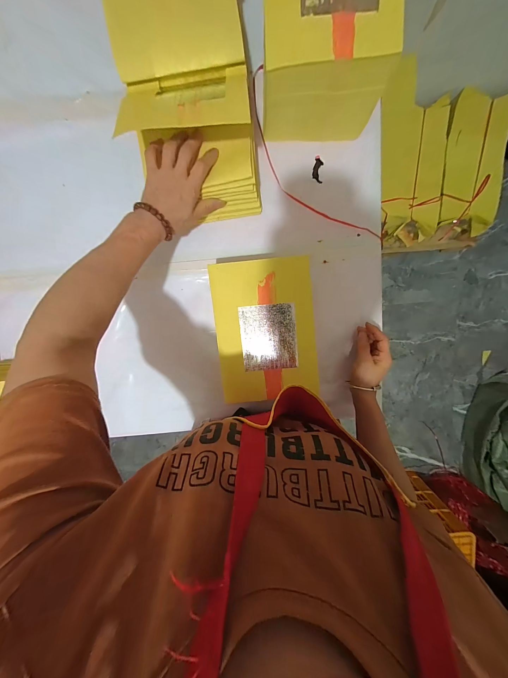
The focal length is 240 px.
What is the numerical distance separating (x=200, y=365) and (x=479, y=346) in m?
1.68

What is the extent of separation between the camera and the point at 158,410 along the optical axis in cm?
53.4

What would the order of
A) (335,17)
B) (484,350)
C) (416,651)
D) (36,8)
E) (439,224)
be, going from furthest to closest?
1. (484,350)
2. (439,224)
3. (36,8)
4. (335,17)
5. (416,651)

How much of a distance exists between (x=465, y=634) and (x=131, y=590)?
0.20 meters

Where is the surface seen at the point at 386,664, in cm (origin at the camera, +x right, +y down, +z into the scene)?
(6.7, 16.5, 12.2)

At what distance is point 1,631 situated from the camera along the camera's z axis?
0.11 metres

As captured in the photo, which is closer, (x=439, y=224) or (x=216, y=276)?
(x=216, y=276)

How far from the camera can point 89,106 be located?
1.618 ft

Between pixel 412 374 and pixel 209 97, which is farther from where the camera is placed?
pixel 412 374

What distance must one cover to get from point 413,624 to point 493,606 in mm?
87

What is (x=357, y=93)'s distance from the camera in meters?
0.32

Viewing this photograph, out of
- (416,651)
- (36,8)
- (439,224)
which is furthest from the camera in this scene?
(439,224)

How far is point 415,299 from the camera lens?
1.36m

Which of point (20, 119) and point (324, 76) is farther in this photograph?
point (20, 119)

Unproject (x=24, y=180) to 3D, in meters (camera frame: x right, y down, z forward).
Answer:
(-0.451, -0.312, 0.472)

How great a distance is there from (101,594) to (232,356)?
0.29 m

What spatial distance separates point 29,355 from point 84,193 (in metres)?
0.51

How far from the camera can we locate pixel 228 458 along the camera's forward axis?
8.32 inches

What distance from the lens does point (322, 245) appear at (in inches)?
16.82

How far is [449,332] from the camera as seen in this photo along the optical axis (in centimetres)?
134.9

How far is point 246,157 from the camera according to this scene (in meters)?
0.34

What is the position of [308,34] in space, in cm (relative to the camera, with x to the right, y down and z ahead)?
(6.3, -35.3, 27.8)

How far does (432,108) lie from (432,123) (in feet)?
0.22
